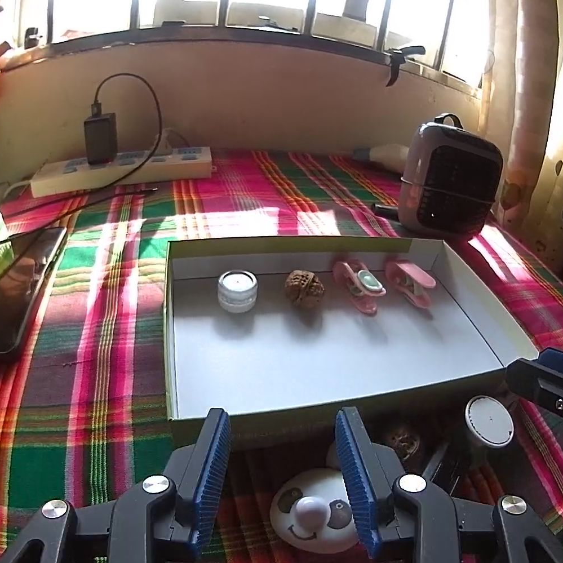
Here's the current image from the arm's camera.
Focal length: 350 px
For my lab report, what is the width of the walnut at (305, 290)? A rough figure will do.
I'd estimate 3 cm.
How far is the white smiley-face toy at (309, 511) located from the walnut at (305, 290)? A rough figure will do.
About 14 cm apart.
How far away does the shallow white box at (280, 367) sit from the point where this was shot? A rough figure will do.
The depth is 21 cm.
